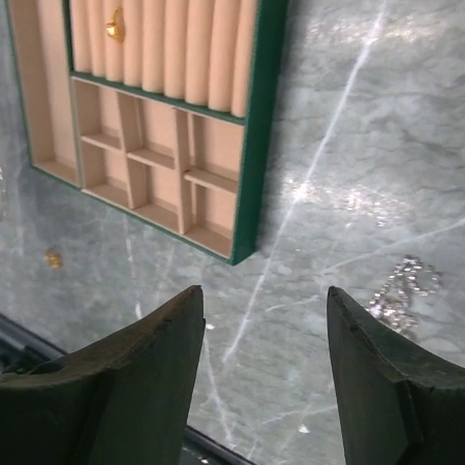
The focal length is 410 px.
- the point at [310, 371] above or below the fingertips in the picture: Below.
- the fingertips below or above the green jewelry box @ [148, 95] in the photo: Below.
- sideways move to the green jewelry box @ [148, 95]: 3 inches to the left.
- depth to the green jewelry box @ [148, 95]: 9 inches.
